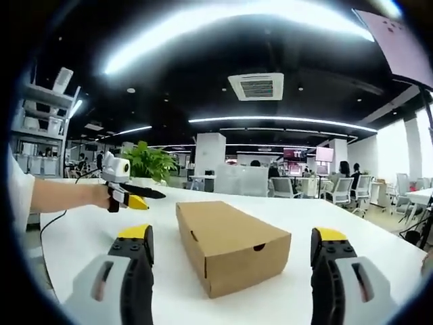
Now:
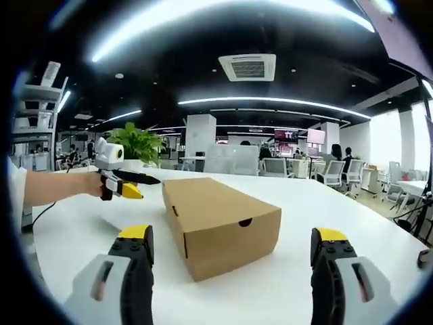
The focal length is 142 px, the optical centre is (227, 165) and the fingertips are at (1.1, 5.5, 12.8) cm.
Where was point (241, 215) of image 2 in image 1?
[255, 240]
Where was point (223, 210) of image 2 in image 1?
[238, 235]
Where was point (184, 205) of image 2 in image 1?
[201, 229]
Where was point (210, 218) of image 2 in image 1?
[227, 243]
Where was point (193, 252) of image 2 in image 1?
[211, 273]
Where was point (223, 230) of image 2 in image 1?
[239, 254]
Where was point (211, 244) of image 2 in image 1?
[228, 266]
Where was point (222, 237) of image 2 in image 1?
[238, 260]
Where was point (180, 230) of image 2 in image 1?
[201, 255]
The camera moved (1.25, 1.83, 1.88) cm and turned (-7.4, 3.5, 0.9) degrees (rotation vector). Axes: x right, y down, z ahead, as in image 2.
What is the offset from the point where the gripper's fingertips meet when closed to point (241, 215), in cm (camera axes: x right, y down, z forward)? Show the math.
Match in image 1: (255, 240)
Lens distortion: too large to triangulate
Depth by eye ≈ 18.9 cm
Right of the camera ≈ 2.0 cm
Down from the camera ≈ 7.1 cm
Offset = (right, down, depth) - fingertips = (2.0, 7.1, 18.9) - (1.1, 5.5, 12.8) = (0.9, 1.6, 6.1) cm
If I closed now, would that point be between the fingertips? no
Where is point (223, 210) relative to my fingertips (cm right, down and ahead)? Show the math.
Match in image 1: (238, 235)
Lens distortion: small
Corrected for the turn = (238, 235) rotated by (7.4, -3.5, -0.9) degrees = (230, 213)
Disparity in x = 230 - 223 = 7 px, too small to triangulate
Depth by eye ≈ 20.4 cm
Right of the camera ≈ -0.6 cm
Down from the camera ≈ 6.8 cm
Offset = (right, down, depth) - fingertips = (-0.6, 6.8, 20.4) - (1.1, 5.5, 12.8) = (-1.7, 1.3, 7.6) cm
If I closed now, would that point be between the fingertips? no
